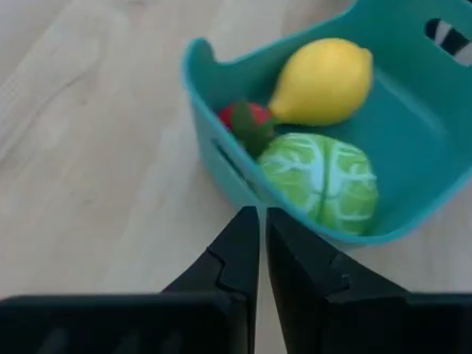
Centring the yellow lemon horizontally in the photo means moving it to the left.
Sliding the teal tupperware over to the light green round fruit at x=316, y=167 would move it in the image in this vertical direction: down.
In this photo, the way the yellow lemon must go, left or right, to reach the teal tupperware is right.
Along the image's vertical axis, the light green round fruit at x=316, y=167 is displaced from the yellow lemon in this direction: down.
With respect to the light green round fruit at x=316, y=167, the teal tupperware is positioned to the right in the frame.
